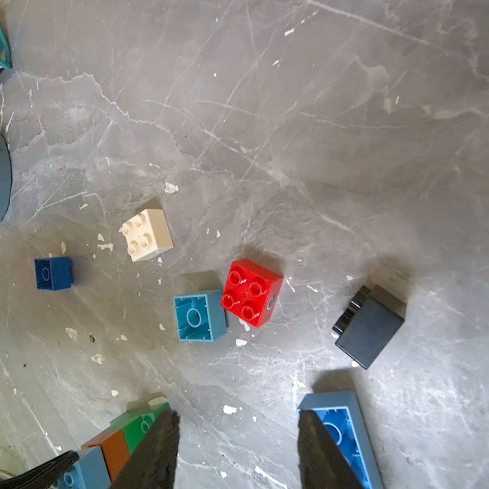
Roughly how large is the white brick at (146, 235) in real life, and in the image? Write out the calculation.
True span ≈ 3.6 cm
Edges: (139, 212), (154, 257)
Span in pixels = √((154 − 139)² + (257 − 212)²) = 47 px
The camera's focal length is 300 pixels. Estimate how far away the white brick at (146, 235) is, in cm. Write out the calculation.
Distance from the camera = focal length × true span ÷ span in pixels = 300 × 3.6 ÷ 47 = 23.0 cm
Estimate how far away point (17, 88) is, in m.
0.365
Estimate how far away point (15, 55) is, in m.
0.361
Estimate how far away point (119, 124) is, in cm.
28.3
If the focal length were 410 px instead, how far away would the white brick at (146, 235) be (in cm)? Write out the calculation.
Distance from the camera = focal length × true span ÷ span in pixels = 410 × 3.6 ÷ 47 = 31.4 cm
